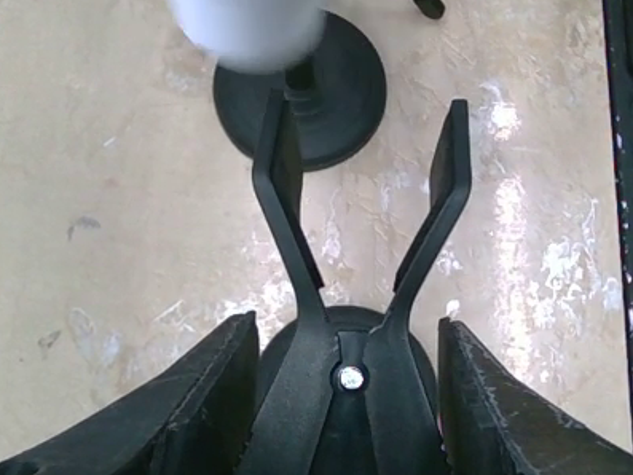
Distance from the surface at (107, 346) to the surface at (617, 432)? (Unit: cm) Leave out the unit.
30.7
The surface at (72, 109) closer than 20 centimeters to the lens?
No
Is the surface at (203, 255) less than 90 centimeters out from the lens?
Yes
Estimate depth: the surface at (201, 231). (Unit: cm) Leave out the unit.
42.9
Need depth of the surface at (495, 66) from the camera. (Unit: cm) Leave out the unit.
44.7
Depth to the surface at (617, 432), please. (Unit: cm) Leave out the unit.
39.5
